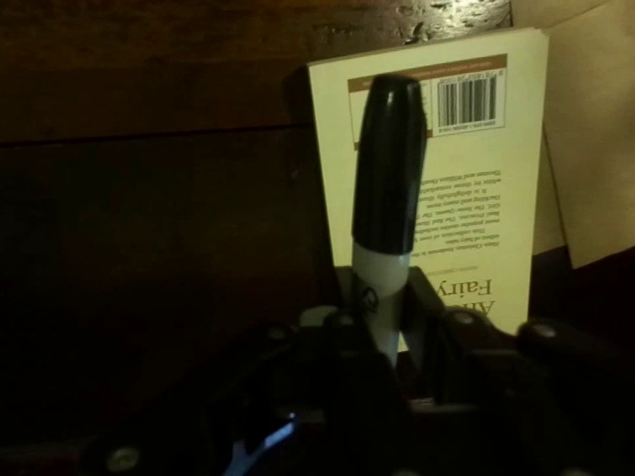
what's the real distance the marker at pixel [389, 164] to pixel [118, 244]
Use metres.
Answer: 0.23
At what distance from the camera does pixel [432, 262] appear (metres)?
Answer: 0.32
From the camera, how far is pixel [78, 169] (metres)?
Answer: 0.28
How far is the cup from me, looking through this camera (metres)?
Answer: no cup in view
